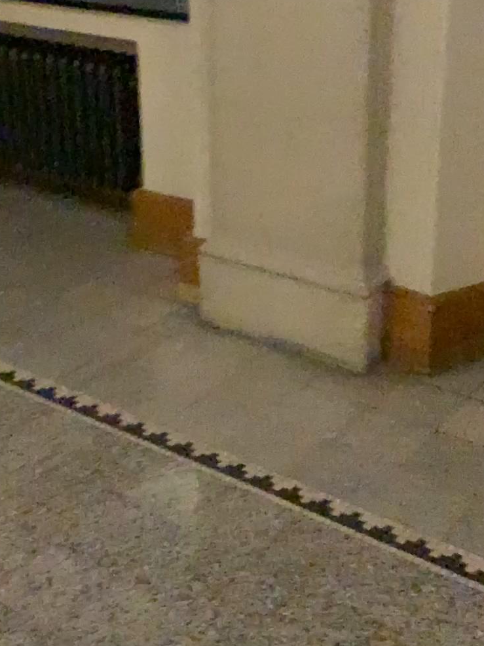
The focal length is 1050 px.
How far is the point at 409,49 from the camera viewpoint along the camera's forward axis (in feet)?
8.94

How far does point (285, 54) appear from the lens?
2832 mm

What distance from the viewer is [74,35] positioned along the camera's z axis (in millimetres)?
3830

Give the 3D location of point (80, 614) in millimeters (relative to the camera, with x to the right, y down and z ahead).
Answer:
(-325, 579, 2175)

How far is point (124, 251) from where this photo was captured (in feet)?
12.7

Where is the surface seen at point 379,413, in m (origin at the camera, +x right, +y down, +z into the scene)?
(0.37, 0.24, 2.86)

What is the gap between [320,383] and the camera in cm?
301

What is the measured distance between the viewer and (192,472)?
8.61 feet

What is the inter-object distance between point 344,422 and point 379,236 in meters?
0.54

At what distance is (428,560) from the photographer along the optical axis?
2.32 m

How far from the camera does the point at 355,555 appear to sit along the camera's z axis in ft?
7.67

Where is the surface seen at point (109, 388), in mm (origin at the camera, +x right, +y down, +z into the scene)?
(-373, 183, 2984)

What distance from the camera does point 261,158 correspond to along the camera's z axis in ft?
9.90
